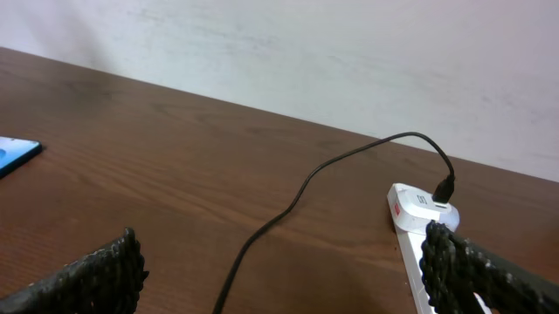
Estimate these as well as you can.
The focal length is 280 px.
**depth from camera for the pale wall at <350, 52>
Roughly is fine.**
21 in, roughly.

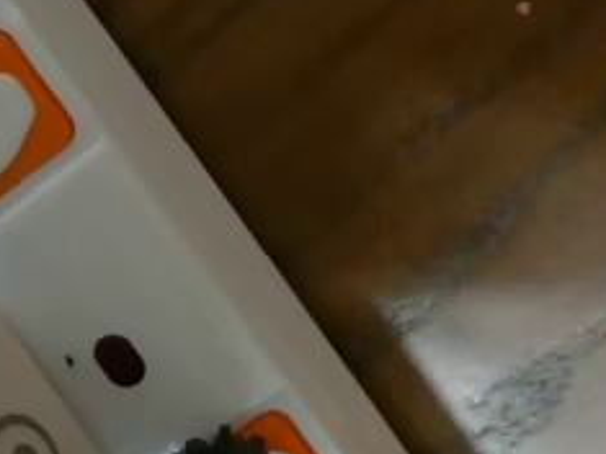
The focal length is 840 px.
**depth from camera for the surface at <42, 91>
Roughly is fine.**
4 in, roughly.

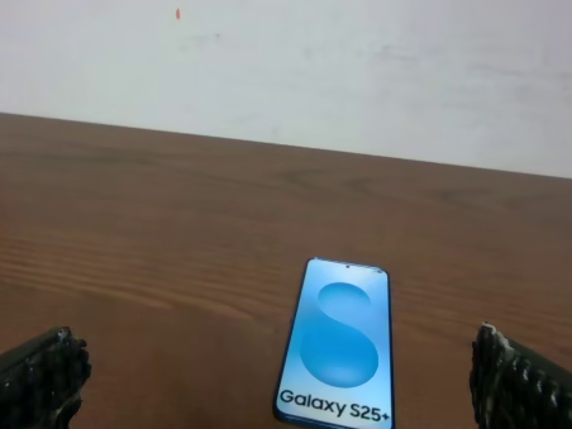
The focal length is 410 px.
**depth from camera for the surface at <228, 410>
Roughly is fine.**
10 in, roughly.

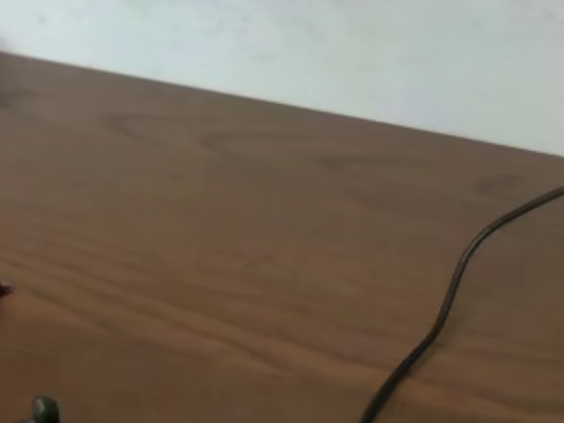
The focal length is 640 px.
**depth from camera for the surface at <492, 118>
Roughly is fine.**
23 in, roughly.

